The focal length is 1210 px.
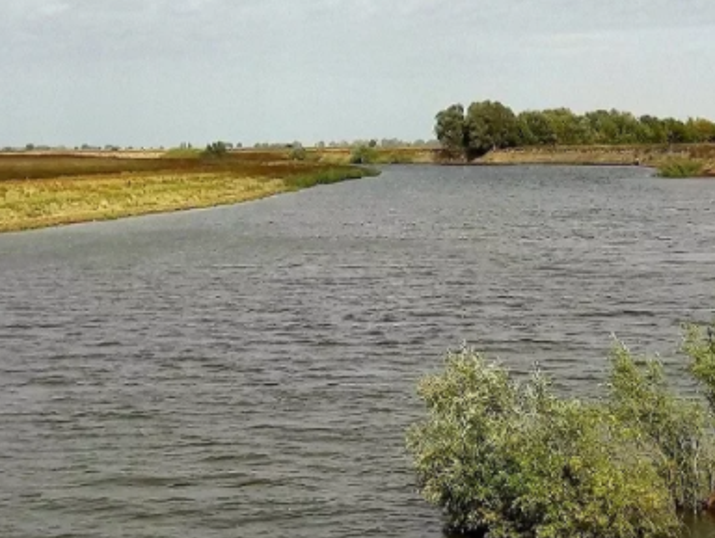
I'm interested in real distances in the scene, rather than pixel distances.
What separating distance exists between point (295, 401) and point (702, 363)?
11.5 meters

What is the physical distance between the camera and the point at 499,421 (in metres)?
17.5

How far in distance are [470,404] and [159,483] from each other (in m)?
6.51

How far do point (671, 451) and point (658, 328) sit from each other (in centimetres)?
1728

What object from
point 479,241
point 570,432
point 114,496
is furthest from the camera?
point 479,241

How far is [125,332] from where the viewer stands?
124ft

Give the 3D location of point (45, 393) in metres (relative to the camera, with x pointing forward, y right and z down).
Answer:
(29.13, -7.34, 2.97)

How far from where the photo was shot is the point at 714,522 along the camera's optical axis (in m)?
18.1

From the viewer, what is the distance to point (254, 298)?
1773 inches

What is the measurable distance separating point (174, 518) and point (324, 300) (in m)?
24.9

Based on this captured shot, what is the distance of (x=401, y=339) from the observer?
3521cm

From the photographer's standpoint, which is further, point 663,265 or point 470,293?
point 663,265

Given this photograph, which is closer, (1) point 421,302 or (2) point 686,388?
(2) point 686,388

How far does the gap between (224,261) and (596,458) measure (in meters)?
42.6

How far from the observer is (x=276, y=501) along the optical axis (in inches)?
792

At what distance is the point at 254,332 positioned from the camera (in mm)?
37383

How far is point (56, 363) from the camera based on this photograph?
32.8m

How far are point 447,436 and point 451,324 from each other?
19.8 m

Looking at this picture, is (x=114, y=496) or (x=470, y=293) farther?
(x=470, y=293)

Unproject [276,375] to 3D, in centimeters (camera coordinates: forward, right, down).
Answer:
(3057, -203, 269)

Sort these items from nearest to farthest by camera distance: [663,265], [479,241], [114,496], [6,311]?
[114,496], [6,311], [663,265], [479,241]

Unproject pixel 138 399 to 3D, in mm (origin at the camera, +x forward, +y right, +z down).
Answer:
(28075, -4997, 3008)

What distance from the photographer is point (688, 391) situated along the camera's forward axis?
25.5 meters
